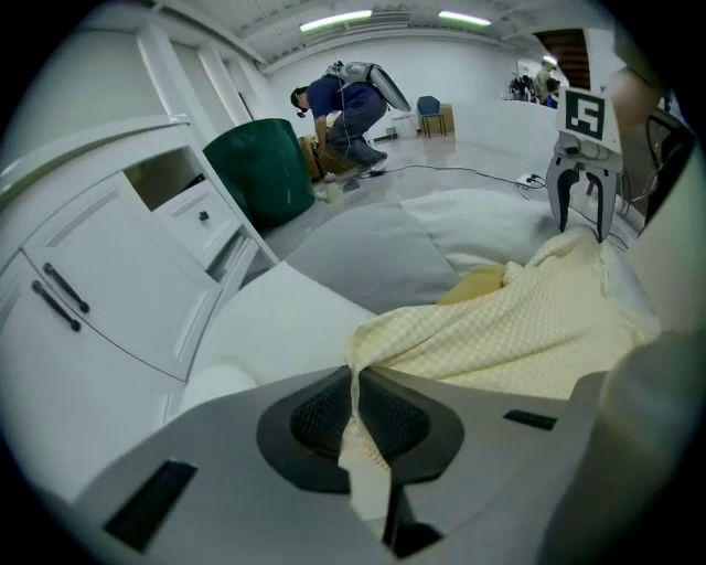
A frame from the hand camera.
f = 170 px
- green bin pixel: column 265, row 170
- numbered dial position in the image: No numbered dial in view
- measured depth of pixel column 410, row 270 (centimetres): 26
